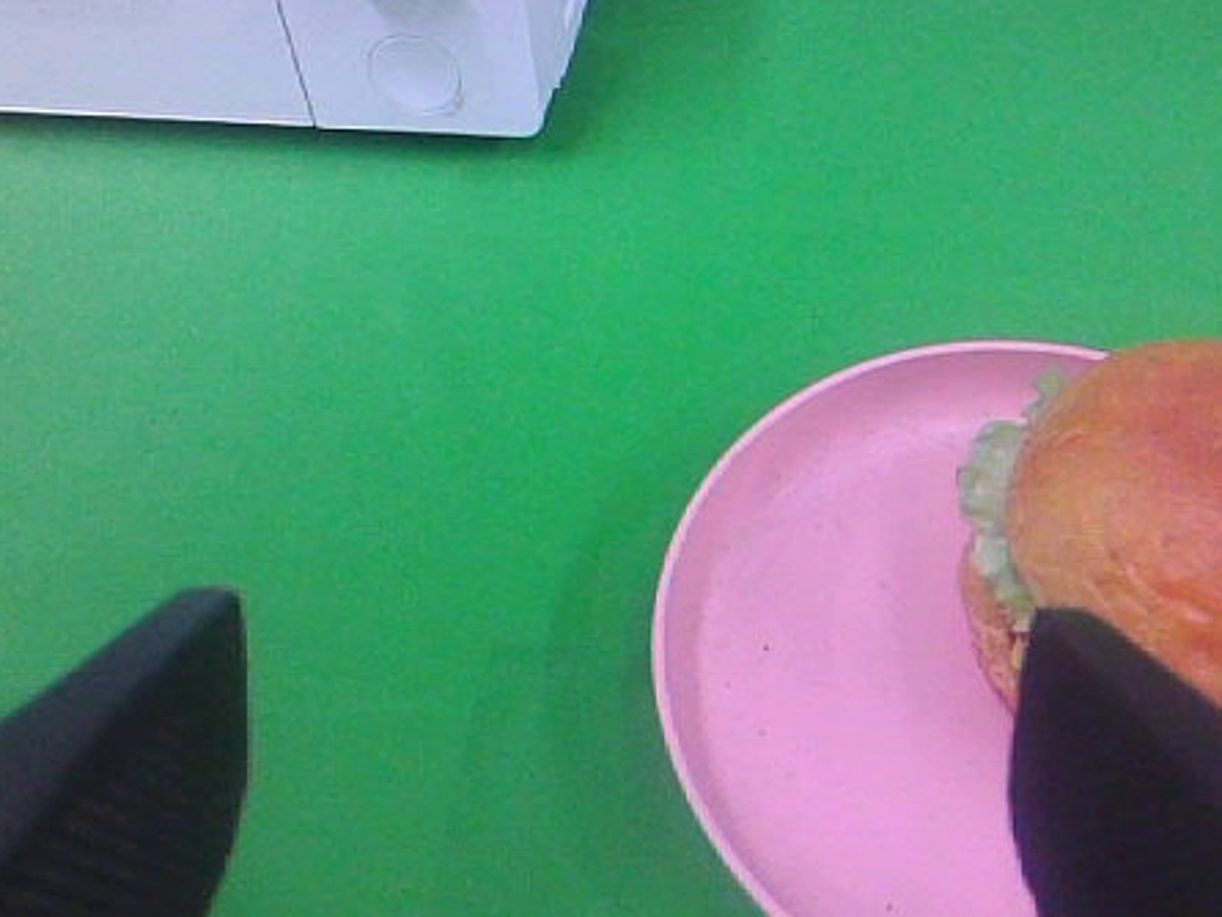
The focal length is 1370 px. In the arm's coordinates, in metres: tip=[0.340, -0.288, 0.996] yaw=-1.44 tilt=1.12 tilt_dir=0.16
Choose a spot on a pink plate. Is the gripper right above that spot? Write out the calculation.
Pink plate: at (822, 717)
Where the gripper would land: below the picture
Error right in the picture ≈ 0.041 m
Error up in the picture ≈ 0.120 m
Picture right, in the arm's axes = (cos(yaw), sin(yaw)) = (cos(-1.44), sin(-1.44)) = (0.130, -0.991)
Picture up, in the arm's axes = (-sin(yaw), cos(yaw)) = (0.991, 0.130)
Move = error right × picture right + error up × picture up = 0.041 × (0.130, -0.991) + 0.120 × (0.991, 0.130) = (0.124, -0.025) m
Target = tip + move = (0.340, -0.288) + (0.124, -0.025) = (0.464, -0.313) m
Length of the move = √(0.124² + (-0.025)²) = 0.126 m
Lined up (within 0.02 m)? 0.126 ≥ 0.02, so no
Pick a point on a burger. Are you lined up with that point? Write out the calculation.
Burger: at (1220, 539)
Where the gripper would land: below the picture
Error right in the picture ≈ 0.115 m
Error up in the picture ≈ 0.103 m
Picture right, in the arm's axes = (cos(yaw), sin(yaw)) = (cos(-1.44), sin(-1.44)) = (0.130, -0.991)
Picture up, in the arm's axes = (-sin(yaw), cos(yaw)) = (0.991, 0.130)
Move = error right × picture right + error up × picture up = 0.115 × (0.130, -0.991) + 0.103 × (0.991, 0.130) = (0.117, -0.101) m
Target = tip + move = (0.340, -0.288) + (0.117, -0.101) = (0.457, -0.389) m
Length of the move = √(0.117² + (-0.101)²) = 0.155 m
Lined up (within 0.02 m)? 0.155 ≥ 0.02, so no
